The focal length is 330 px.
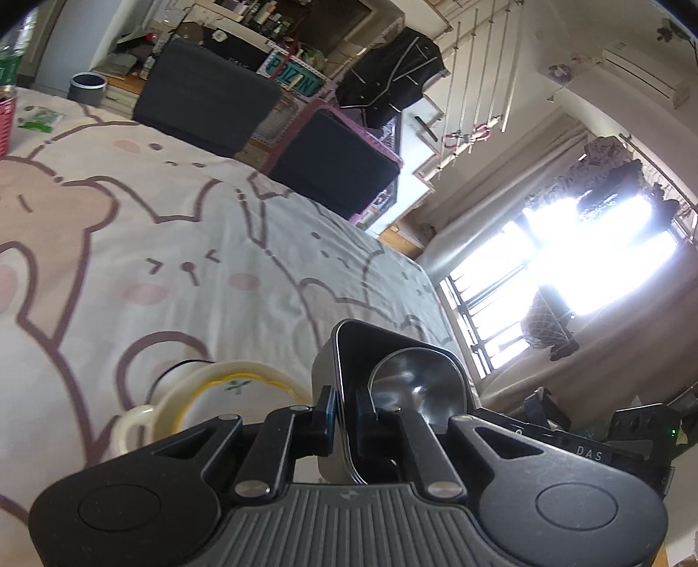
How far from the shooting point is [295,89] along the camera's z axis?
1.605 m

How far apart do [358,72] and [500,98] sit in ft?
3.705

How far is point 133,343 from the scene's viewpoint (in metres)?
0.267

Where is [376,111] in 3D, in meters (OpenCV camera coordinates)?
(0.178, -1.310, 1.746)

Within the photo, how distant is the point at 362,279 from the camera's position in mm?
642

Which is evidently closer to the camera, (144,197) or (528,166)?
(144,197)

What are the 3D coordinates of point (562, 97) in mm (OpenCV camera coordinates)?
(1987, -2055, 1989)

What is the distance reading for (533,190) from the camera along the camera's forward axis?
246.9 cm

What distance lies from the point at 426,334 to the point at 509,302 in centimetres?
237.6

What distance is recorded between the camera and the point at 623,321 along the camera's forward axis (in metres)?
1.578

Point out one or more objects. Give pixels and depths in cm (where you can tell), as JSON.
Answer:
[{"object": "cream cup", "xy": [210, 401], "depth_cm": 24.7}, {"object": "bright window", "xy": [567, 271]}, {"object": "gray bin", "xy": [87, 86]}, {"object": "table", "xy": [183, 271], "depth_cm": 35.7}, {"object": "dark square bowl", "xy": [356, 352], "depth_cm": 19.4}]

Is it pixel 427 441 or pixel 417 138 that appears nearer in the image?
pixel 427 441

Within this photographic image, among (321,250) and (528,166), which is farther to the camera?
(528,166)

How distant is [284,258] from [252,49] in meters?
1.751

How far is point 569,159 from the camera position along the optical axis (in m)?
2.205

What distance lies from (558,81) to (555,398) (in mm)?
2645

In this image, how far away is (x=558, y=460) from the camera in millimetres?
60

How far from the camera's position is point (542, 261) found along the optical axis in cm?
248.7
